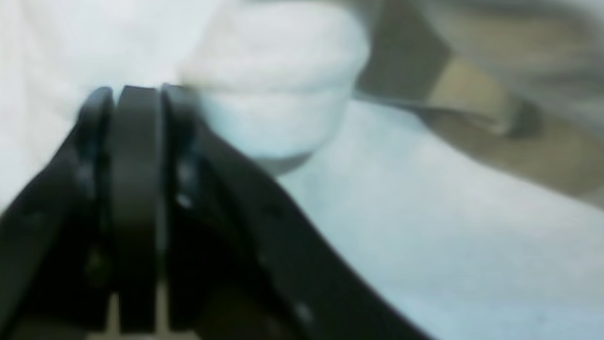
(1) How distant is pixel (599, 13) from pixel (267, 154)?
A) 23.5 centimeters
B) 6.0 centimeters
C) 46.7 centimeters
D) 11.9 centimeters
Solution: B)
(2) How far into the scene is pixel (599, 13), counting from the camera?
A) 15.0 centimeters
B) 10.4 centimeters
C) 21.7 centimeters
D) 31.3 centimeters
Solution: B)
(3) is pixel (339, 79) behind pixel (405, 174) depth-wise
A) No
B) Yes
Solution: A)
